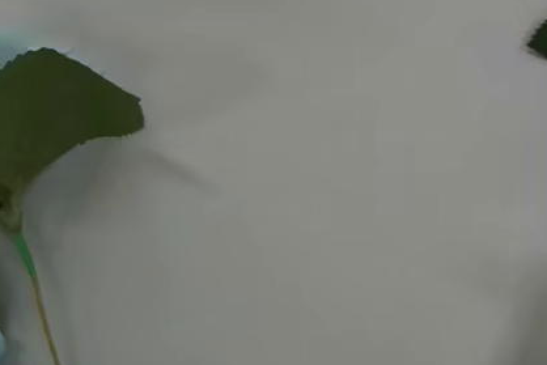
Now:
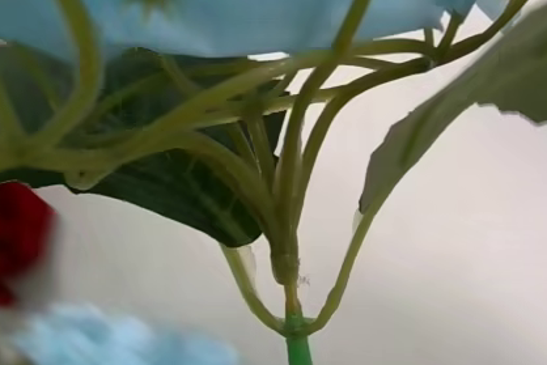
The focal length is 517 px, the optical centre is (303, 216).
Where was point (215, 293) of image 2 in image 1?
out of view
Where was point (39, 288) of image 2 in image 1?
out of view
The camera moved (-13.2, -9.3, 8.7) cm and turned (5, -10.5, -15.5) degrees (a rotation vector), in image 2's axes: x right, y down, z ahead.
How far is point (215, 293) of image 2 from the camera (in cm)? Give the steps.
Same point in image 1: out of view, so can't triangulate
Depth by eye ~ 29.0 cm
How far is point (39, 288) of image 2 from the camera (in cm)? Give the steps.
Same point in image 1: out of view, so can't triangulate
Depth by eye ~ 32.2 cm
